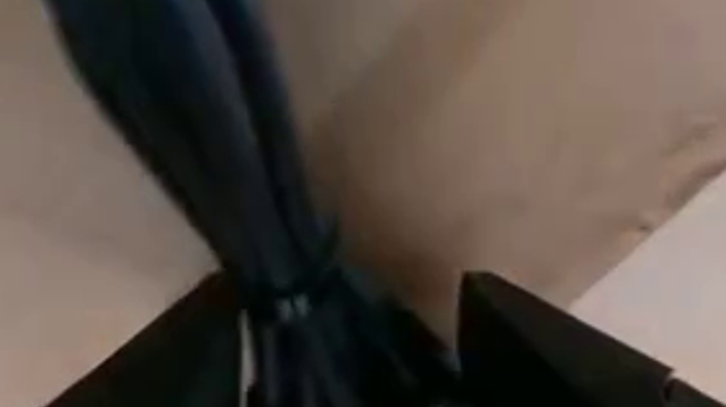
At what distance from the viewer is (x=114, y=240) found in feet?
0.360

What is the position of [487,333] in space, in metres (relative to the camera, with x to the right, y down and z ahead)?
(0.014, 0.014, 0.096)

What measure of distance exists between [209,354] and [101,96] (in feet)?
0.091

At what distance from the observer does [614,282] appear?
121 millimetres

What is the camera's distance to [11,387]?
12.5 cm

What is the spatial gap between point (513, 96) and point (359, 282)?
0.029 metres

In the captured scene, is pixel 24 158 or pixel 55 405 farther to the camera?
pixel 24 158

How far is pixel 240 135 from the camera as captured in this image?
83 millimetres

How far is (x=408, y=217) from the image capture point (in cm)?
11.2

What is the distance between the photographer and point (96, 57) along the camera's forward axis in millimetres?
78

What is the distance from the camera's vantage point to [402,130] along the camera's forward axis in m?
0.104

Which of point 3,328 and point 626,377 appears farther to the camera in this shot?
point 3,328

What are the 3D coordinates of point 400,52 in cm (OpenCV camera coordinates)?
(0.4, -1.8, 9.7)

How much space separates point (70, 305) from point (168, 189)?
0.124 ft

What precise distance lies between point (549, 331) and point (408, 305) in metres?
0.033

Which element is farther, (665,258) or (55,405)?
(665,258)

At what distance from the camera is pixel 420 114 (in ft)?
0.336

